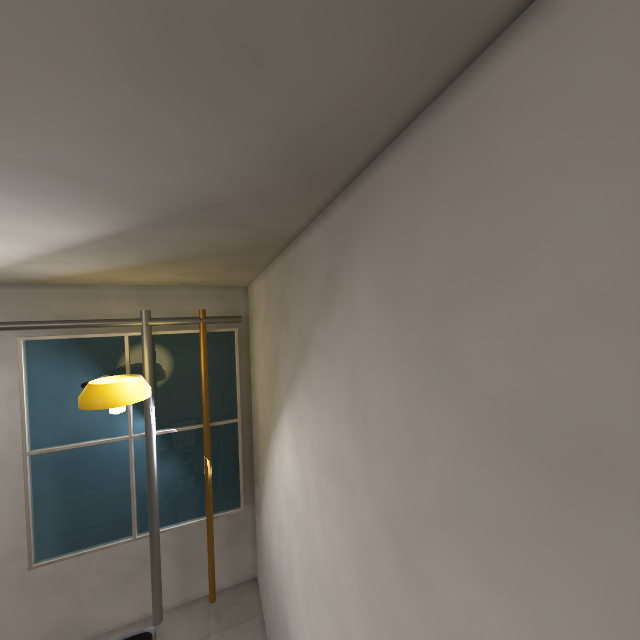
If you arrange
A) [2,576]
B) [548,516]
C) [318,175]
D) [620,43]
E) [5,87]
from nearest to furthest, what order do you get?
[620,43] → [548,516] → [5,87] → [318,175] → [2,576]

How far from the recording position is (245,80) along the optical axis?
373 millimetres

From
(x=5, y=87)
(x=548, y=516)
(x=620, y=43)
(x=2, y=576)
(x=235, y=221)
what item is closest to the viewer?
(x=620, y=43)

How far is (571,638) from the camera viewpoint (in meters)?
0.274

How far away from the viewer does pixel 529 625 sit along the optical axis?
12.29 inches

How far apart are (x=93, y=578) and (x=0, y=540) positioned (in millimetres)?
814

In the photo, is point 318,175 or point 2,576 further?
point 2,576

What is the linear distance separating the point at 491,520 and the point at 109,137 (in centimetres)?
85.4

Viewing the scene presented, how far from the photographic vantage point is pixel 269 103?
1.360 ft

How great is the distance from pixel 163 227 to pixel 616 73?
1.103 meters

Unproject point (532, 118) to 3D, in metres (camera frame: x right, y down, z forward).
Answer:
(0.231, -0.219, 0.292)

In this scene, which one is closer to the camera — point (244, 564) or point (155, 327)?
point (155, 327)

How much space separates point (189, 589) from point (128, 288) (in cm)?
307.0

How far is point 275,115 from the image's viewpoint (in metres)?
0.440

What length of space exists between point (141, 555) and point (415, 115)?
3.836 m

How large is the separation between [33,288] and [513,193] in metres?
3.295

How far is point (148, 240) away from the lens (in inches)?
43.96

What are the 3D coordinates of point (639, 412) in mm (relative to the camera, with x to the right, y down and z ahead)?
(268, 77, 225)

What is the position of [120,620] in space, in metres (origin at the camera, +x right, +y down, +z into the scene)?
(-1.867, 2.812, 2.512)

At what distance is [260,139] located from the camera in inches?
19.61

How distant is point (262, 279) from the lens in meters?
2.000

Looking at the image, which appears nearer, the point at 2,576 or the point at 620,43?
the point at 620,43

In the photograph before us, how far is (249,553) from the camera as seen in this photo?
293.2 centimetres
